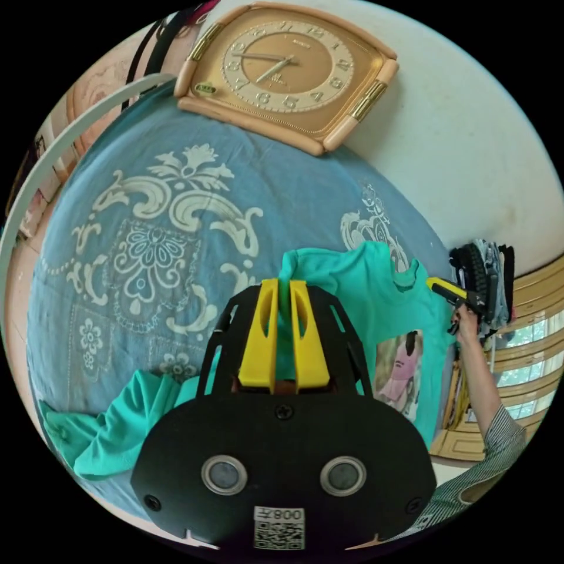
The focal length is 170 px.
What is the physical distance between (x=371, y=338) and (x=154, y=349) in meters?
0.328

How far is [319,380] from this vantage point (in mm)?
62

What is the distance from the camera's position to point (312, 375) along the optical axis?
64mm

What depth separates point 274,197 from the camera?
246mm

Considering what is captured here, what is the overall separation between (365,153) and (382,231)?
318 millimetres

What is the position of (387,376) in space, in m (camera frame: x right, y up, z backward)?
(0.217, -0.185, -0.276)

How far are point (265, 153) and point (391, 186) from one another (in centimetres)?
48.9

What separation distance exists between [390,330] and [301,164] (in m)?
0.391

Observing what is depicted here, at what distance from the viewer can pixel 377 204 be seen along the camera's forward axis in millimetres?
381

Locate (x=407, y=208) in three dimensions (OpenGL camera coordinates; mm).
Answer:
(471, 302, -482)

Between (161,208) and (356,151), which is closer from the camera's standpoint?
(161,208)

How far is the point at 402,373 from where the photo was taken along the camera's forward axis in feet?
0.982

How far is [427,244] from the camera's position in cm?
51.1

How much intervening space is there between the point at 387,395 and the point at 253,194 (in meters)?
0.464

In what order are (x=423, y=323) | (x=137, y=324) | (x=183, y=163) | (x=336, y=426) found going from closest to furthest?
(x=336, y=426) < (x=137, y=324) < (x=183, y=163) < (x=423, y=323)

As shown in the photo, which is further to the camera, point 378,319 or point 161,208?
point 378,319

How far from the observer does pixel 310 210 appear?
0.273 m

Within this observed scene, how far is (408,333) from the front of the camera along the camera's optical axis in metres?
0.331

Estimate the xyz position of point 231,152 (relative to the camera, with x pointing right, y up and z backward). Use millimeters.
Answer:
(-92, 235, -222)

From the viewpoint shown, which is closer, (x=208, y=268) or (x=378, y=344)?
(x=208, y=268)

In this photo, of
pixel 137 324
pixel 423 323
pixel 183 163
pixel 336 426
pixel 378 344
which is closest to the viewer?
pixel 336 426

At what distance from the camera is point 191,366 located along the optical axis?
0.163 metres

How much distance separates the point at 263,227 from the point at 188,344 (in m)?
0.186
